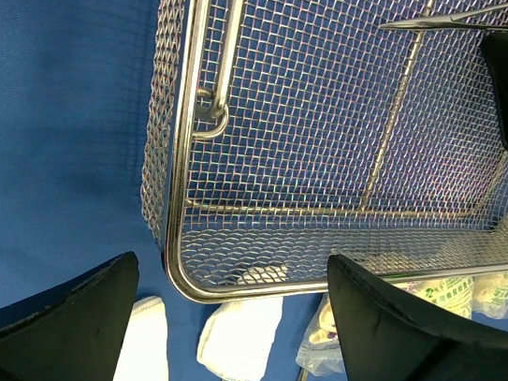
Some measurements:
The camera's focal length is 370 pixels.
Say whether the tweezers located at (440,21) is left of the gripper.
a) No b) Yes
a
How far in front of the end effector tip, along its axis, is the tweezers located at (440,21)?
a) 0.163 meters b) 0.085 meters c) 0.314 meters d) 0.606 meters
a
